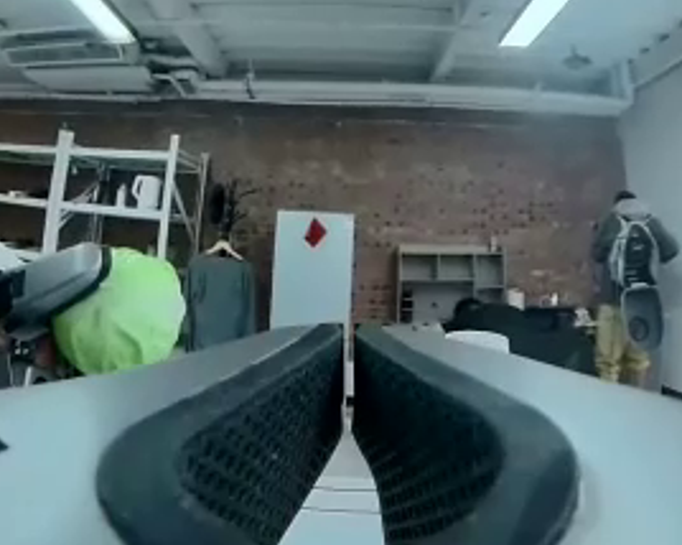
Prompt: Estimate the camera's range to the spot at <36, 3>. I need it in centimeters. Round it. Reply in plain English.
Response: The spot at <36, 3> is at a depth of 196 centimeters.

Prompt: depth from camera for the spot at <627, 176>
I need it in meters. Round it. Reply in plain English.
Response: The distance between the lens and the spot at <627, 176> is 3.10 meters.

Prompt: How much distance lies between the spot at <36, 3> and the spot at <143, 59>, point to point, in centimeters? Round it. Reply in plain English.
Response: Straight-line distance, the spot at <36, 3> to the spot at <143, 59>: 98 centimeters.

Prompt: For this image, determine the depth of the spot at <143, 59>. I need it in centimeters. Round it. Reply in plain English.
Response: The distance between the lens and the spot at <143, 59> is 262 centimeters.

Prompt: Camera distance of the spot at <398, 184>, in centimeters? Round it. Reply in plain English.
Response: The distance from the camera to the spot at <398, 184> is 317 centimeters.

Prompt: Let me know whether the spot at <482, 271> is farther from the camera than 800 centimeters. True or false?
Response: False

